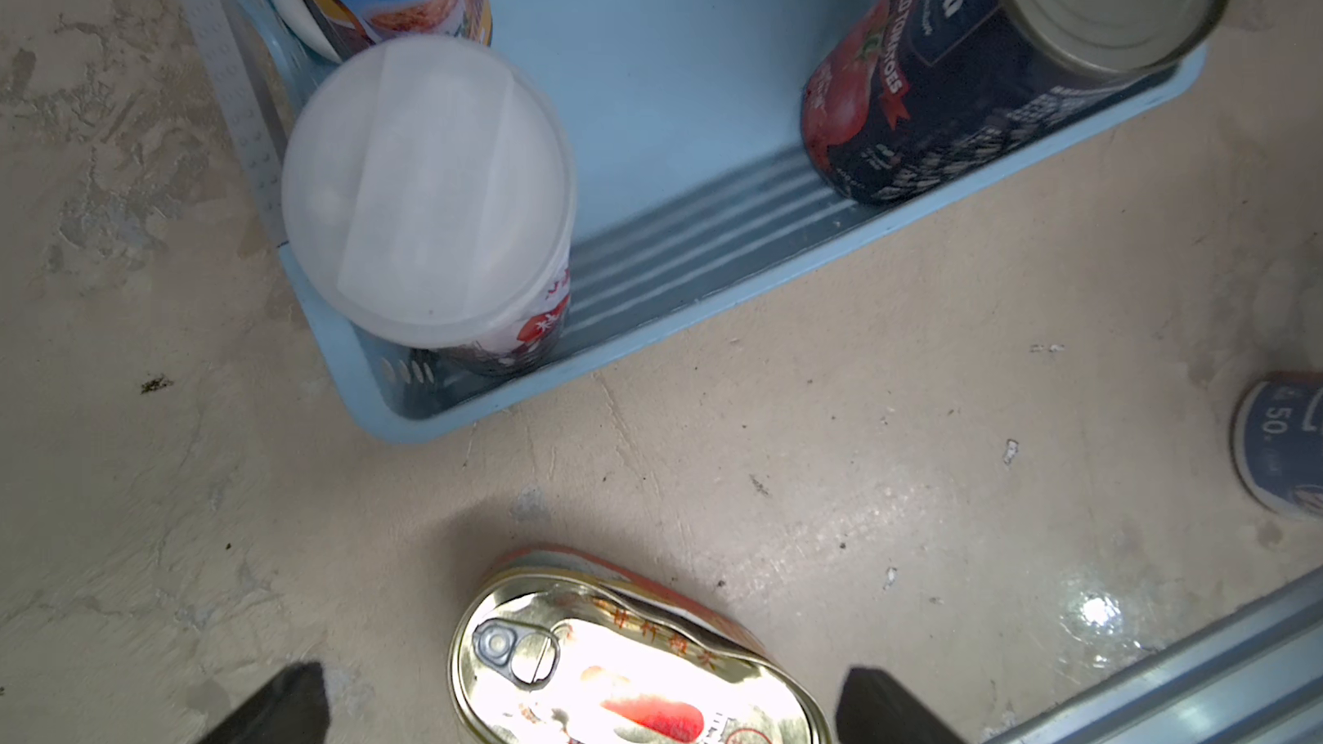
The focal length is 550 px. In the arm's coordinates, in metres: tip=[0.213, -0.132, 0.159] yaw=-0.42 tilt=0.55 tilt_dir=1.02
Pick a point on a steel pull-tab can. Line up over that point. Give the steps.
Steel pull-tab can: at (616, 689)
Where the gripper would land: (565, 533)
Offset right in the picture ≈ 0.017 m
Offset up in the picture ≈ -0.046 m
Picture right, in the arm's axes = (cos(yaw), sin(yaw)) = (cos(-0.42), sin(-0.42)) = (0.913, -0.408)
Picture up, in the arm's axes = (-sin(yaw), cos(yaw)) = (0.408, 0.913)
Move = offset right × picture right + offset up × picture up = 0.017 × (0.913, -0.408) + (-0.046) × (0.408, 0.913) = (-0.003, -0.049) m
New position = tip + move = (0.213, -0.132) + (-0.003, -0.049) = (0.210, -0.181) m
Length of the move = √((-0.003)² + (-0.049)²) = 0.049 m
Already lined up (within 0.02 m)? 0.049 ≥ 0.02, so no
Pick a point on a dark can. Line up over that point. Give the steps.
Dark can: at (1042, 4)
Where the gripper would land: (565, 533)
Offset right in the picture ≈ 0.121 m
Offset up in the picture ≈ 0.145 m
Picture right, in the arm's axes = (cos(yaw), sin(yaw)) = (cos(-0.42), sin(-0.42)) = (0.913, -0.408)
Picture up, in the arm's axes = (-sin(yaw), cos(yaw)) = (0.408, 0.913)
Move = offset right × picture right + offset up × picture up = 0.121 × (0.913, -0.408) + 0.145 × (0.408, 0.913) = (0.170, 0.083) m
New position = tip + move = (0.213, -0.132) + (0.170, 0.083) = (0.383, -0.049) m
Length of the move = √(0.170² + 0.083²) = 0.189 m
Already lined up (within 0.02 m)? 0.189 ≥ 0.02, so no
